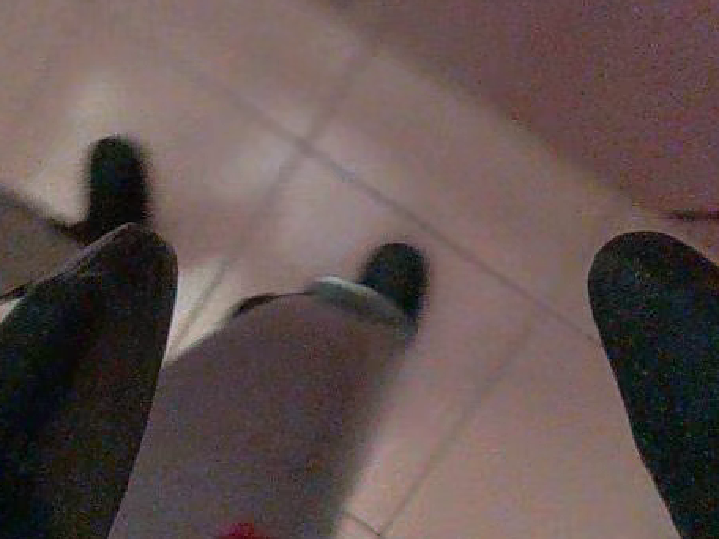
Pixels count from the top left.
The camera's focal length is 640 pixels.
Prompt: Which has the larger depth value, the spot at (495, 241) or the spot at (171, 303)?
Response: the spot at (495, 241)

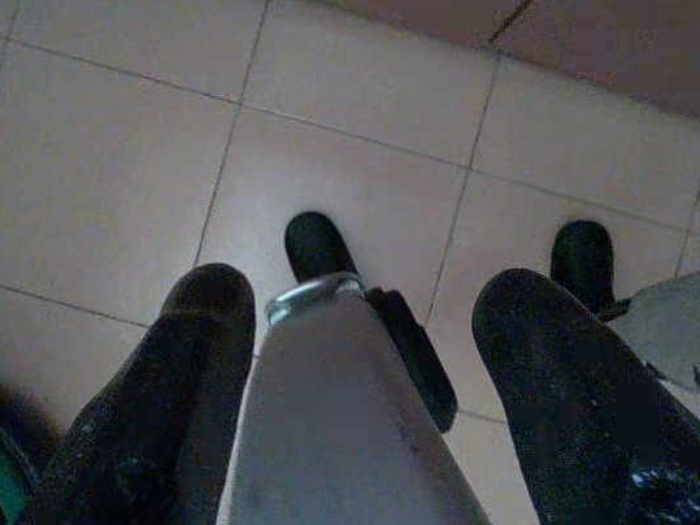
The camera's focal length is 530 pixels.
Prompt: Which has the larger depth value, the spot at (561, 497) or the spot at (362, 390)?
Response: the spot at (362, 390)

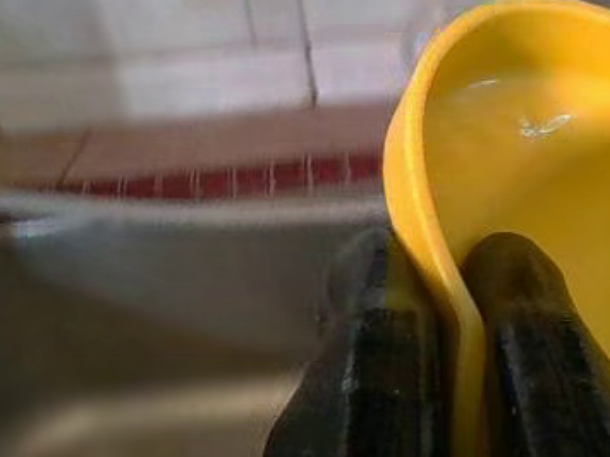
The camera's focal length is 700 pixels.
Prompt: Which has the larger depth value, the spot at (507, 179) or the spot at (492, 310)?
Response: the spot at (507, 179)

